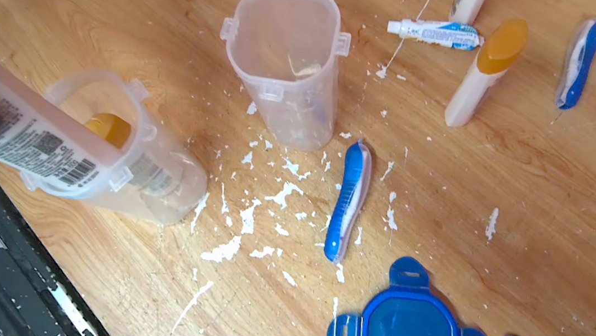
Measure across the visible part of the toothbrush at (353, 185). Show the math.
Real span ≈ 10.5 cm
Opposite edges: (335, 262), (364, 143)
Span in the image = √((364 - 335)² + (262 - 143)²) = 122 px
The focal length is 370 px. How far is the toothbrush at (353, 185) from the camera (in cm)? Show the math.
Depth = focal length × real span / span in the image = 370 × 10.5 / 122 = 31.8 cm
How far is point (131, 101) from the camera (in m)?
0.246
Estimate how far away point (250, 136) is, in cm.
38.1
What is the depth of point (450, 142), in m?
0.366
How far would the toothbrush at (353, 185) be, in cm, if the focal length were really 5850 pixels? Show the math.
Depth = focal length × real span / span in the image = 5850 × 10.5 / 122 = 503.5 cm
